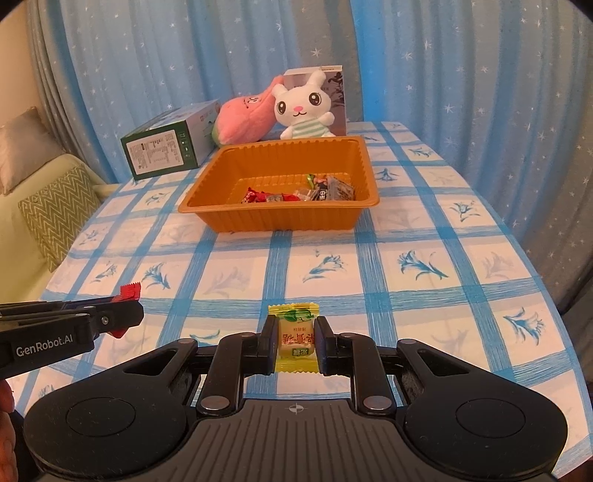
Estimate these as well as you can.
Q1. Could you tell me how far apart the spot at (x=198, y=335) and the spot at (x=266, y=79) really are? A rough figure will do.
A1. ~84 centimeters.

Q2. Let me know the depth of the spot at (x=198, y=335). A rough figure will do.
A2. ~29 centimeters.

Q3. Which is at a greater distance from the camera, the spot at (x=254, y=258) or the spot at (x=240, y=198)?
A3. The spot at (x=240, y=198).

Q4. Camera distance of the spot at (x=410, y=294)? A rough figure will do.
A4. ~29 centimeters.

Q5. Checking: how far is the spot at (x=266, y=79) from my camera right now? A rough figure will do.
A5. ~79 centimeters.

